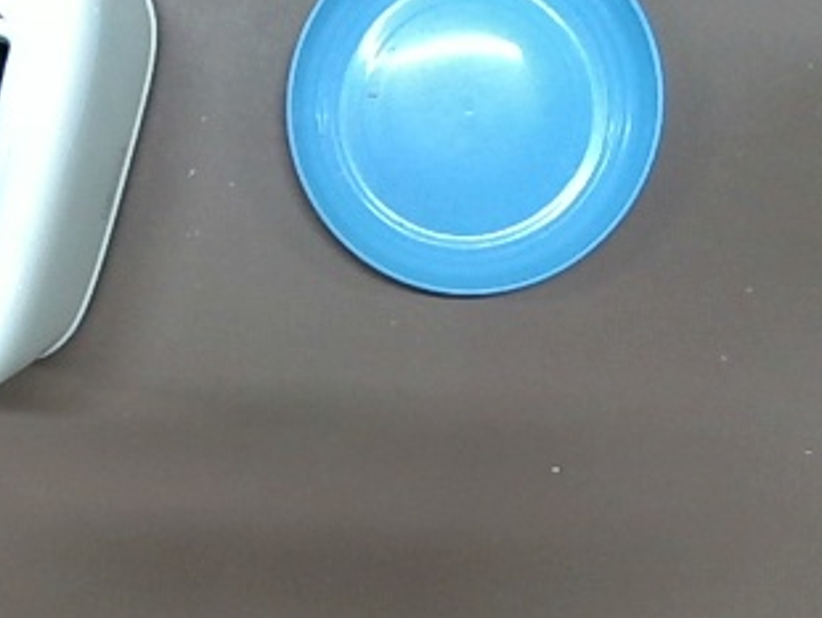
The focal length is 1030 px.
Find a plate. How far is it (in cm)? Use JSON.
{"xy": [475, 67], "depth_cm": 55.3}
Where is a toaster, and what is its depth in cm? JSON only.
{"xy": [22, 19], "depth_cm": 40.4}
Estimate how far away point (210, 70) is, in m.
0.563
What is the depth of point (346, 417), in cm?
59.4
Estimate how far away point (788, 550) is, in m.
0.604
